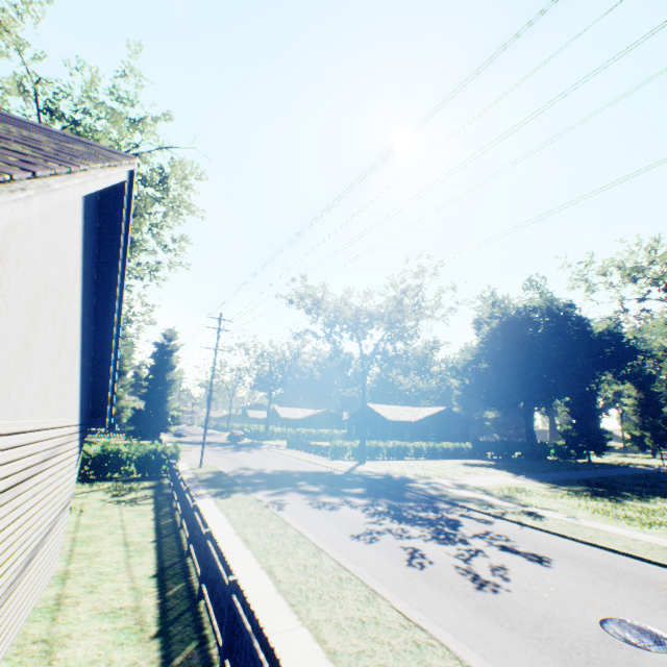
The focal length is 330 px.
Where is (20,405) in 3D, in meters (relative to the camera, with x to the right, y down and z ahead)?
(-3.73, 0.86, 3.97)

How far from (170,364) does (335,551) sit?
140 ft

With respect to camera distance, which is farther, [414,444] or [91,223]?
[414,444]

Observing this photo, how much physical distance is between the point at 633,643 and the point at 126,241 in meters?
12.0

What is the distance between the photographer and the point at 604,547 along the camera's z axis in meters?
11.0

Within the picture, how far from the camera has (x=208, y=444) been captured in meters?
47.2

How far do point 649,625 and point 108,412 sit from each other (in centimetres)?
1288

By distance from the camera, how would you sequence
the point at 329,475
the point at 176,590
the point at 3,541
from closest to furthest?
the point at 3,541 < the point at 176,590 < the point at 329,475

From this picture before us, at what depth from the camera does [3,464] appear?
12.4 feet

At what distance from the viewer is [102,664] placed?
500 centimetres

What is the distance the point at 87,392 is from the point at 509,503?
18.6 meters

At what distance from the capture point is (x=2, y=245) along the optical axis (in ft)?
9.64

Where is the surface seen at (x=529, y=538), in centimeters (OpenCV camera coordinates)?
(697, 726, 1183)

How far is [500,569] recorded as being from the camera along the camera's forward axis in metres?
9.03

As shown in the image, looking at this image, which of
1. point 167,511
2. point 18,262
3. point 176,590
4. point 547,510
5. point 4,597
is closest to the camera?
point 18,262

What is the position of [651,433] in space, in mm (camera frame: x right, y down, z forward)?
(46213, 14446, 48406)

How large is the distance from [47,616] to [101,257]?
6692 millimetres

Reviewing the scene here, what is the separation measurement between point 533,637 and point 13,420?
8.96 m

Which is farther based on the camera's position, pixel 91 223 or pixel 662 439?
pixel 662 439

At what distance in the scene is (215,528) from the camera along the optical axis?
1104 cm

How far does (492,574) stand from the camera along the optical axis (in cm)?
868

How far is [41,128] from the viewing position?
499 centimetres

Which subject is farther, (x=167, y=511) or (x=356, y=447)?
(x=356, y=447)
